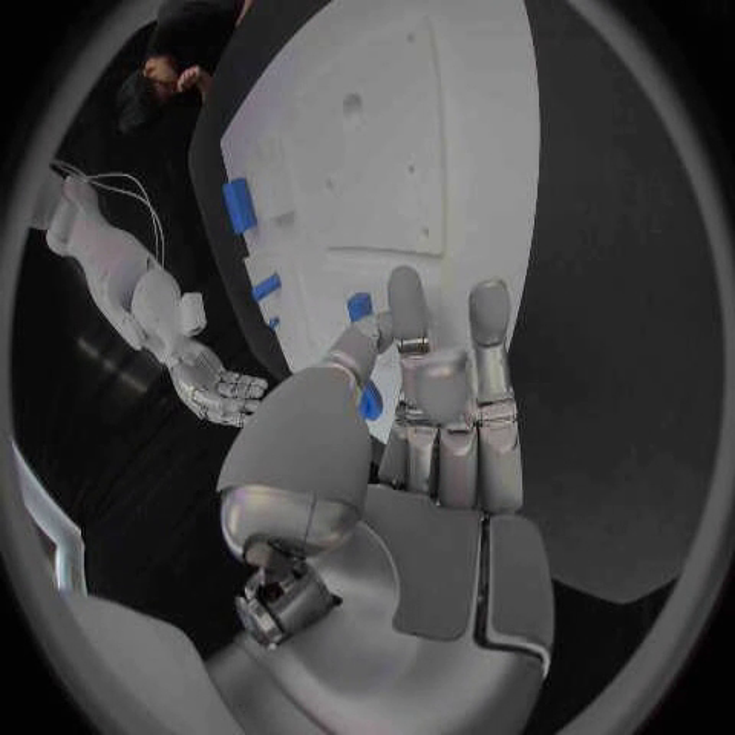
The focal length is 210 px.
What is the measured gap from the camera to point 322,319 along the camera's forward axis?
0.245 meters

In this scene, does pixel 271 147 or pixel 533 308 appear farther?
pixel 271 147

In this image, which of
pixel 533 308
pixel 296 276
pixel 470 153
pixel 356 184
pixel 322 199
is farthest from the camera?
pixel 296 276

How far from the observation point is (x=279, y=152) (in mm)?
147

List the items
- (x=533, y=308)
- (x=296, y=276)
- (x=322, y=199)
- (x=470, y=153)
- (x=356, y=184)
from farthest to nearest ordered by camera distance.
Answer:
(x=296, y=276) > (x=322, y=199) > (x=356, y=184) > (x=533, y=308) > (x=470, y=153)

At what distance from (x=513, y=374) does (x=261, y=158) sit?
10.45 inches

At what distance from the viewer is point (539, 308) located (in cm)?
9.7

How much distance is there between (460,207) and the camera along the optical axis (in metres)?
0.098

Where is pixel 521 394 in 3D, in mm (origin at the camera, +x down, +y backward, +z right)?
(16, -131, 113)

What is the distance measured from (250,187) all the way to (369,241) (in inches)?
8.19

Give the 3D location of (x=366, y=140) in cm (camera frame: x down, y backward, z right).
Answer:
(-11.4, -10.2, -0.1)

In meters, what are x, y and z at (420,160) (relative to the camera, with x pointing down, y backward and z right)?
(-0.092, -0.092, 0.028)

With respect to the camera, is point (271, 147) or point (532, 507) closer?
point (271, 147)

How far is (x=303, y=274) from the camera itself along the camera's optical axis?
8.91 inches

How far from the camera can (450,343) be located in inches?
5.77

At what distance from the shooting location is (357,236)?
14.7 cm

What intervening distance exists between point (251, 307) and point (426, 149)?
46.6 centimetres

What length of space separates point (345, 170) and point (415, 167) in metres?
0.055

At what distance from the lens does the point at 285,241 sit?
220 millimetres

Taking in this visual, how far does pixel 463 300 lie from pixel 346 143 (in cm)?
11.7

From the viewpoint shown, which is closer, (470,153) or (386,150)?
(470,153)

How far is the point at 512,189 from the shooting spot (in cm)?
7.5

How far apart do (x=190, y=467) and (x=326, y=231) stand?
1095 millimetres
